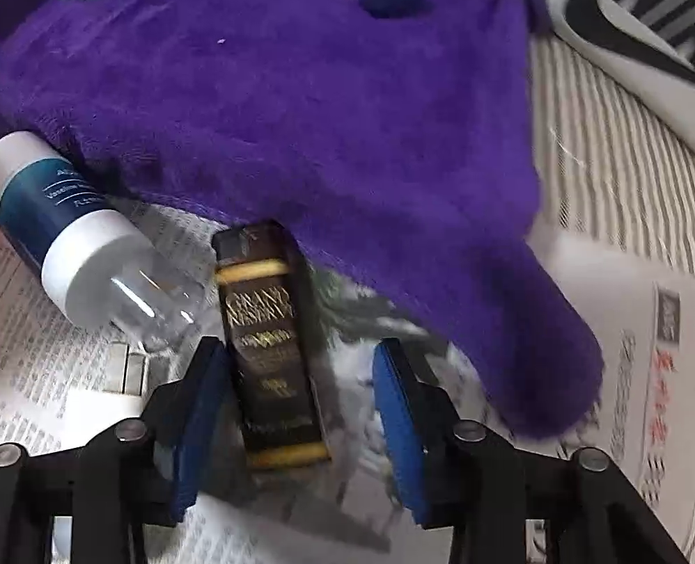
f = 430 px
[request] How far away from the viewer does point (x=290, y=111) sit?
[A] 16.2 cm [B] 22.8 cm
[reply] [A]
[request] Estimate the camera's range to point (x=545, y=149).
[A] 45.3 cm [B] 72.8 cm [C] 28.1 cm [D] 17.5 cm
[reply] [D]
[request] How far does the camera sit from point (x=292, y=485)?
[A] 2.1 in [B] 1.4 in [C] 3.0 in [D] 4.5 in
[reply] [D]
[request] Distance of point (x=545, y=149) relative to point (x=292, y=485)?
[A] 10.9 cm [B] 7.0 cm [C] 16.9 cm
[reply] [C]
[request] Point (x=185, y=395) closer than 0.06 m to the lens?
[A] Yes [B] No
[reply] [B]
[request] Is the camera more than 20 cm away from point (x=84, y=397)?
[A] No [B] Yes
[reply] [A]
